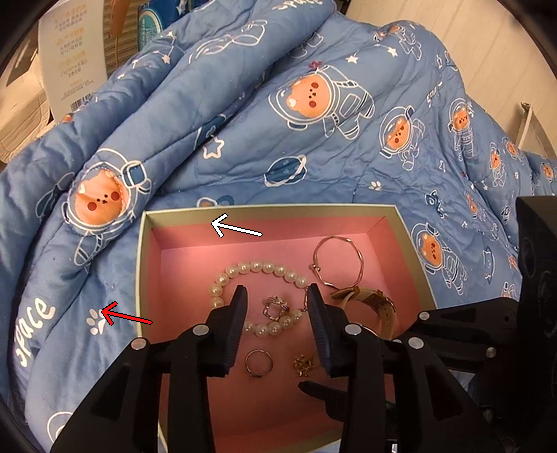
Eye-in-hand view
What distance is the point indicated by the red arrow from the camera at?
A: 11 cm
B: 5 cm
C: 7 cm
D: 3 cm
A
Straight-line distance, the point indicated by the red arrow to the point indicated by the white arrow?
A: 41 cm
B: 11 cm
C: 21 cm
B
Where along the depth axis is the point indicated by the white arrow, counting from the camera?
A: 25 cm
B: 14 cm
B
